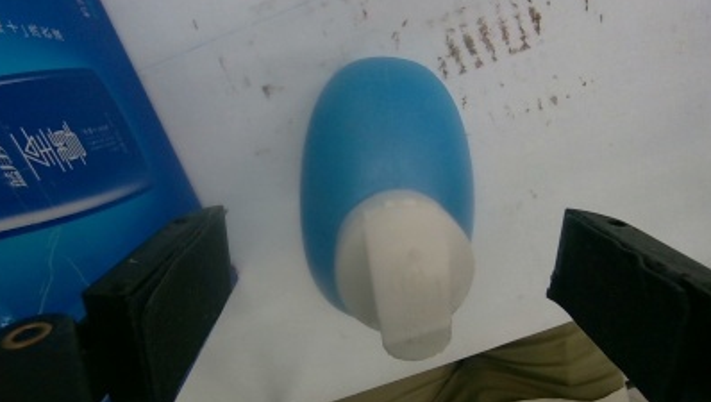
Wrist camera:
**Out of pixel (368, 34) and the bottle at (384, 163), which one is the farther away?**
Pixel (368, 34)

**Please report how much more distance separates the camera from pixel (474, 393) than from pixel (418, 186). A rough figure will do.**
15 inches

**Work out how much farther pixel (554, 81) lies from the camera than pixel (358, 145) does. A rough figure will do.**
6 inches

**Using depth, how far is the bottle at (384, 163) from pixel (225, 320)? A rough figure will do.**
10 inches

**Say the depth of pixel (570, 161). A rough figure will do.**
11 inches

